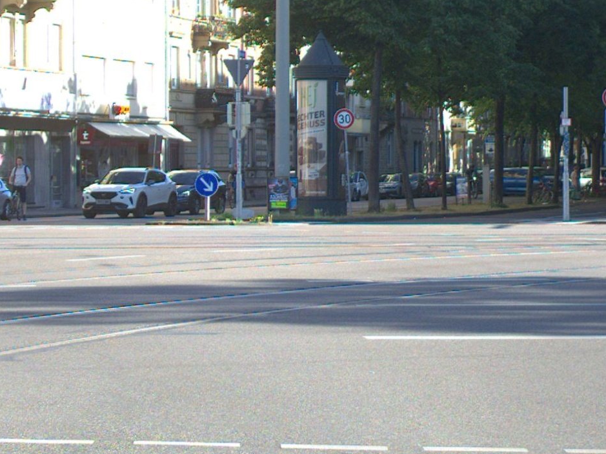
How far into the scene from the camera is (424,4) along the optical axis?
71633mm

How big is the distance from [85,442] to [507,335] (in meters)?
7.19

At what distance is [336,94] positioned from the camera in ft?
213

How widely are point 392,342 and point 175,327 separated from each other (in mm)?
1914

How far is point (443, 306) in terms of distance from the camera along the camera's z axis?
65.4 ft

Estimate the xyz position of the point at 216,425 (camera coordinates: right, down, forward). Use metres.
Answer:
(-0.45, 1.03, 11.56)

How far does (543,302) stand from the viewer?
20739 millimetres

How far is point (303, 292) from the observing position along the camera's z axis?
22363mm

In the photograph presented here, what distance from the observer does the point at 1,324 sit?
1812 centimetres

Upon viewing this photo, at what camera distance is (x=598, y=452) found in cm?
1108

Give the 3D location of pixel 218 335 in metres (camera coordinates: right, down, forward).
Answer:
(-0.65, 0.83, 17.06)

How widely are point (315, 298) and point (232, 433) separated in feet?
32.0

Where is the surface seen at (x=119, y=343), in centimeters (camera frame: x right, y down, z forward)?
(-136, 85, 1634)

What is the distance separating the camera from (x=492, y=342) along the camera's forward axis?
55.1 feet

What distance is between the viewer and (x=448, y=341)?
55.1ft

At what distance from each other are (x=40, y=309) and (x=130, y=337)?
290cm

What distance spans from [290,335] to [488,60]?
6147 cm
